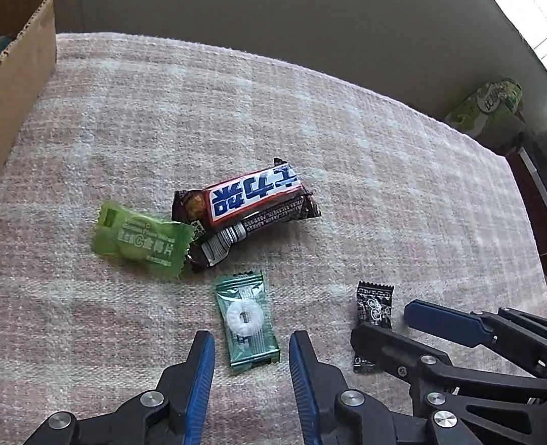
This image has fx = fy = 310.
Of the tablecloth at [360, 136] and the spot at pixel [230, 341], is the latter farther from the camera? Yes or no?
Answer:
No
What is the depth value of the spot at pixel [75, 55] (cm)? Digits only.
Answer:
17.0
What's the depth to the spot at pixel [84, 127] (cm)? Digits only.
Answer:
15.2
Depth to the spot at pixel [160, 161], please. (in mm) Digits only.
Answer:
163
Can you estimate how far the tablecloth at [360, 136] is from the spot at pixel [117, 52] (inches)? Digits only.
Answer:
7.8
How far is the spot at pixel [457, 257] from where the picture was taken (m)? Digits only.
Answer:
0.239
